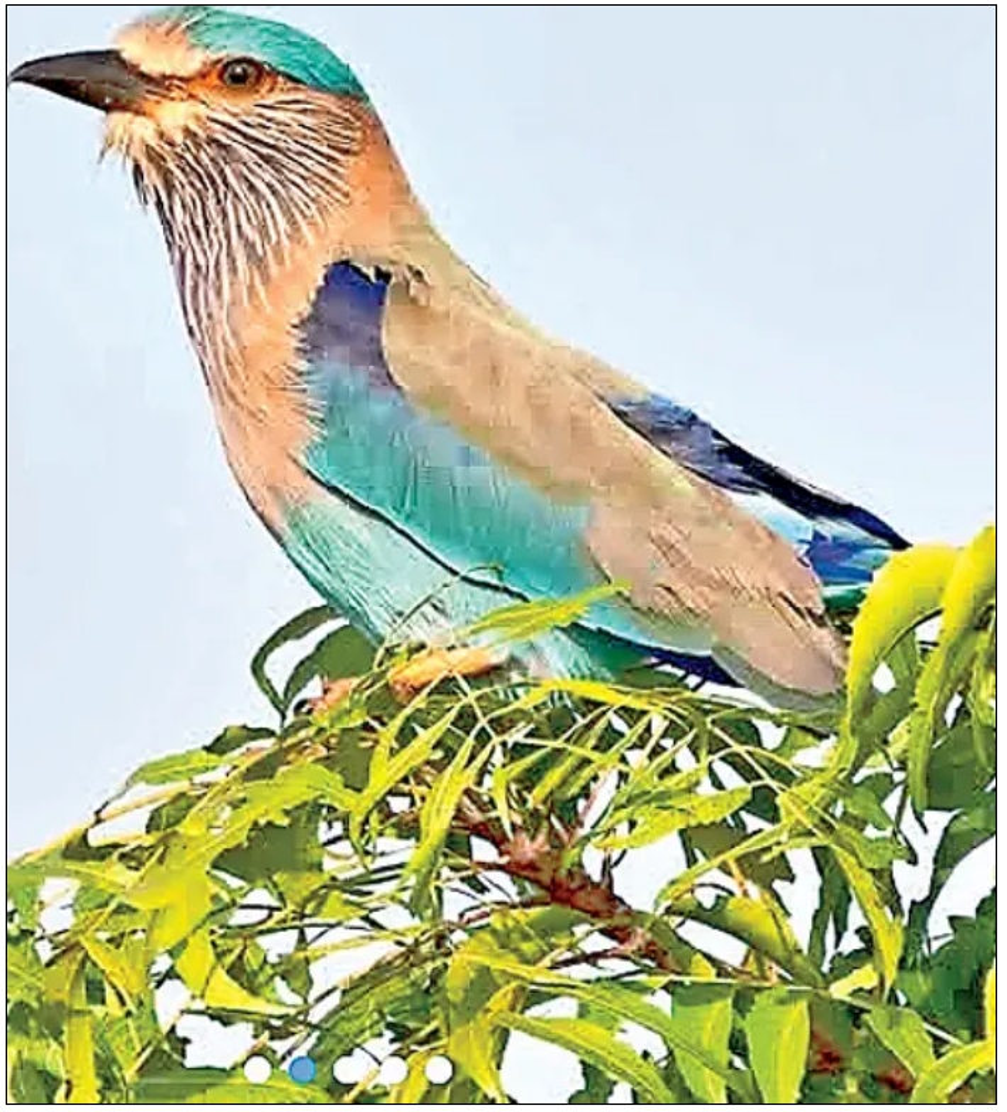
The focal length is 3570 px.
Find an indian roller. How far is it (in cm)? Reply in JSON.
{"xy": [444, 396], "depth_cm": 89.2}
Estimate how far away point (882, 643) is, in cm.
74.1
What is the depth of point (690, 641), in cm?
86.9
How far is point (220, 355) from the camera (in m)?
0.909
